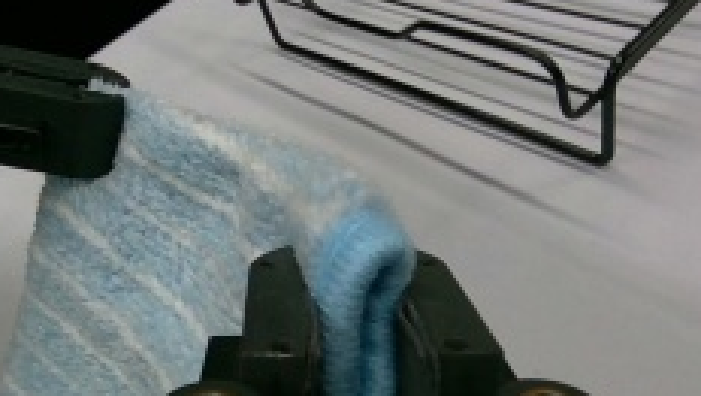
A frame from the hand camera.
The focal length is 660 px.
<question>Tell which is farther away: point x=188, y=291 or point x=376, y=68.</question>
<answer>point x=376, y=68</answer>
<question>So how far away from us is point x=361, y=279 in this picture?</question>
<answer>8.8 cm</answer>
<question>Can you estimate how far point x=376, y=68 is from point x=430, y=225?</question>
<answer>11.3 cm</answer>
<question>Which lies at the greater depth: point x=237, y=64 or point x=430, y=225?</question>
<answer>point x=237, y=64</answer>
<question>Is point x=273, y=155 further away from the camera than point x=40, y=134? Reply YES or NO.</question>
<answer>NO</answer>
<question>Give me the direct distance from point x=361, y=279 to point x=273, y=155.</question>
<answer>4.2 cm</answer>
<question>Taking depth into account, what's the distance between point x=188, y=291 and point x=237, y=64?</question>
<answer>25.0 cm</answer>
